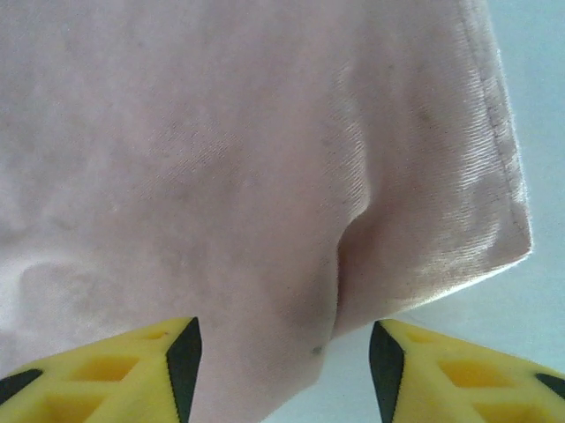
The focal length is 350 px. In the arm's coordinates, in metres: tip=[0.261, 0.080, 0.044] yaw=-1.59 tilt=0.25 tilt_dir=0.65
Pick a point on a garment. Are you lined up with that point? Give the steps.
Garment: at (289, 172)
Spot straight below the gripper: (296, 294)
Offset right in the image ≈ -0.003 m
Offset up in the image ≈ 0.040 m
Image right, in the arm's axes = (cos(yaw), sin(yaw)) = (cos(-1.59), sin(-1.59)) = (-0.019, -1.000)
Image up, in the arm's axes = (-sin(yaw), cos(yaw)) = (1.000, -0.019)
Move = offset right × image right + offset up × image up = -0.003 × (-0.019, -1.000) + 0.040 × (1.000, -0.019) = (0.040, 0.002) m
New position = tip + move = (0.261, 0.080) + (0.040, 0.002) = (0.301, 0.082) m
Distance to move = √(0.040² + 0.002²) = 0.040 m
Lined up (within 0.02 m)? 0.040 ≥ 0.02, so no
